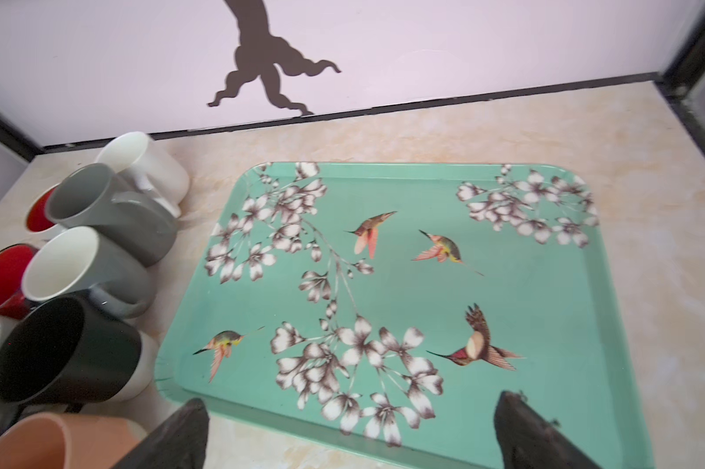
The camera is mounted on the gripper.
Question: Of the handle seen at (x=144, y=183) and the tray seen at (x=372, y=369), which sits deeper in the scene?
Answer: The handle.

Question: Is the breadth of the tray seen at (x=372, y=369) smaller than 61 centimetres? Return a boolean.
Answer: True

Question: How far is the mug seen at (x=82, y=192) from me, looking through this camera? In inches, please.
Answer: 14.5 inches.

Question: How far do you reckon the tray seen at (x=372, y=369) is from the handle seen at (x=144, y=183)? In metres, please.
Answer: 0.367 metres.

